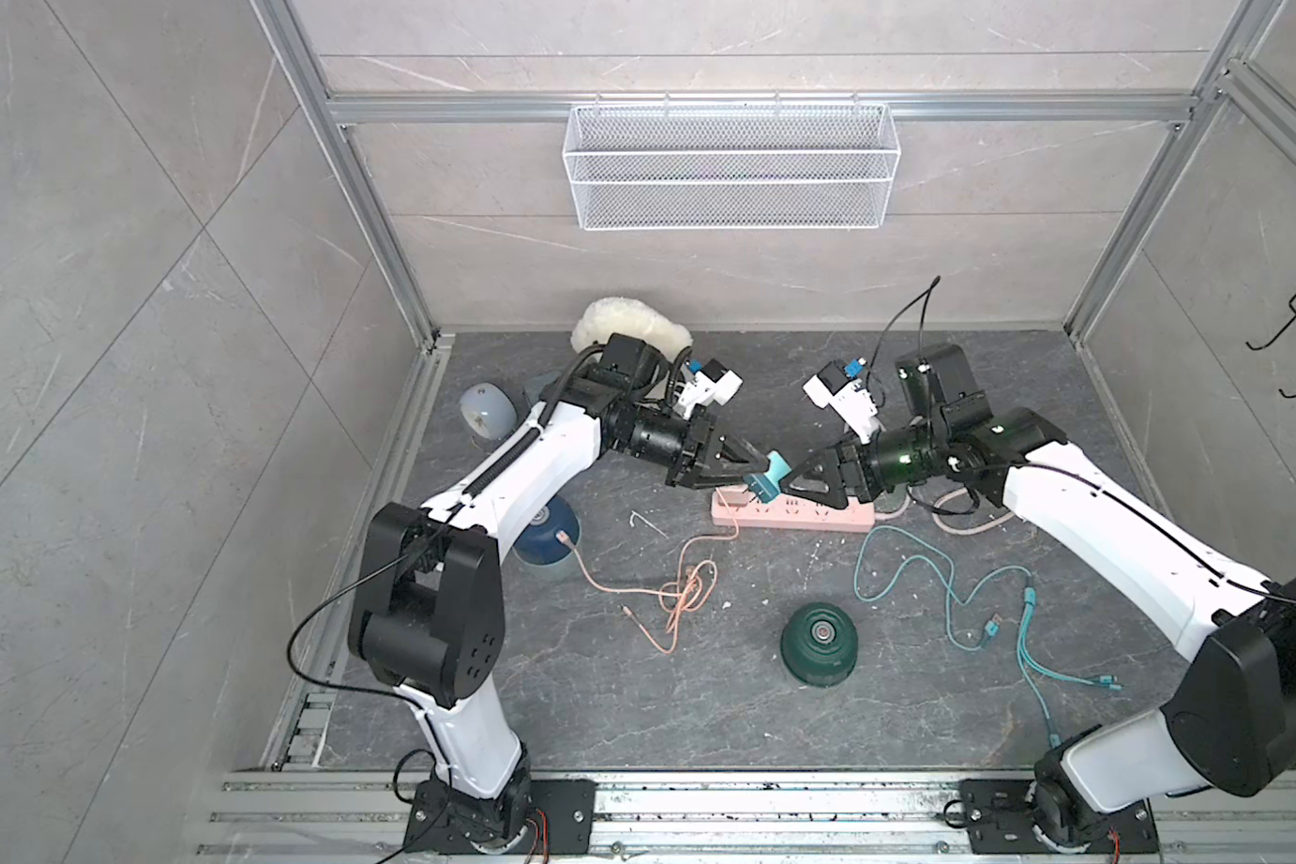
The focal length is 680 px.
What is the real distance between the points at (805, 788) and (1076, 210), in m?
0.929
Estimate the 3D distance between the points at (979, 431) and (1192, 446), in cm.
61.2
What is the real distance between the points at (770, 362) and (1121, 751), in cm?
74.9
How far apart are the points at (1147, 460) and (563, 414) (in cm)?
97.8
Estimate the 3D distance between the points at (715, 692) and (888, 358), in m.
0.627
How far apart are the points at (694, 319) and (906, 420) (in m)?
0.435
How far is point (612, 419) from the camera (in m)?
0.662
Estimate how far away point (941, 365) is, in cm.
63.9
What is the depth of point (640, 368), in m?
0.743
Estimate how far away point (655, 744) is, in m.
0.803
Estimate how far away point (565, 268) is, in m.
1.168
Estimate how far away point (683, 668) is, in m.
0.858
